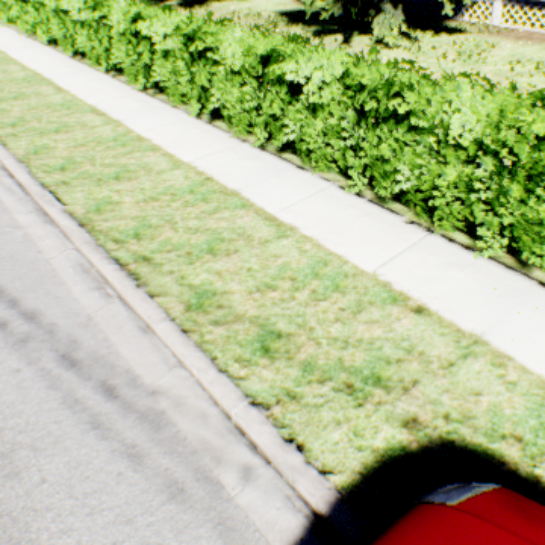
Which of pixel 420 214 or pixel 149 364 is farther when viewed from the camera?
pixel 420 214

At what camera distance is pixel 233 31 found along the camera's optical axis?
7605mm

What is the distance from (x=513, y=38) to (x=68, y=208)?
13377 mm

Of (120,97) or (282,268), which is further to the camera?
(120,97)

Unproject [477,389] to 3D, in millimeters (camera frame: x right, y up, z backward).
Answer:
(1748, -978, -4099)

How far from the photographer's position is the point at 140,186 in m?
7.43

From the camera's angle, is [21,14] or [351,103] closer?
[351,103]

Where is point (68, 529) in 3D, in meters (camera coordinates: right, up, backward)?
(-1.37, -1.73, -3.84)

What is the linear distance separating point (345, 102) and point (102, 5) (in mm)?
7645

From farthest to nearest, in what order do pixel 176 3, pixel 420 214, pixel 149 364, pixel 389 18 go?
pixel 176 3
pixel 389 18
pixel 420 214
pixel 149 364

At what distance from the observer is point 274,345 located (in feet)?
15.5

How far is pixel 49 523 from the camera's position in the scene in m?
3.89

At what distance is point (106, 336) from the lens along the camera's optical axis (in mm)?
5249

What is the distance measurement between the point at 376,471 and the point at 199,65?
323 inches

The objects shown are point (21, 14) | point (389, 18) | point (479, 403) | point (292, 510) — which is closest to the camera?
point (292, 510)

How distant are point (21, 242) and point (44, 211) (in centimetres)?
78

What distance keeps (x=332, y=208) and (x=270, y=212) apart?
845mm

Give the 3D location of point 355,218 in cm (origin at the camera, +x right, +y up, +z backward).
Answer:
(110, 72, -626)

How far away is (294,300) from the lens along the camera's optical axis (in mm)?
5183

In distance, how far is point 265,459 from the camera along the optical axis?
13.2ft

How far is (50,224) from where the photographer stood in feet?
23.1

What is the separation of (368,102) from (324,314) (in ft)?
9.32

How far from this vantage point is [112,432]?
4390mm
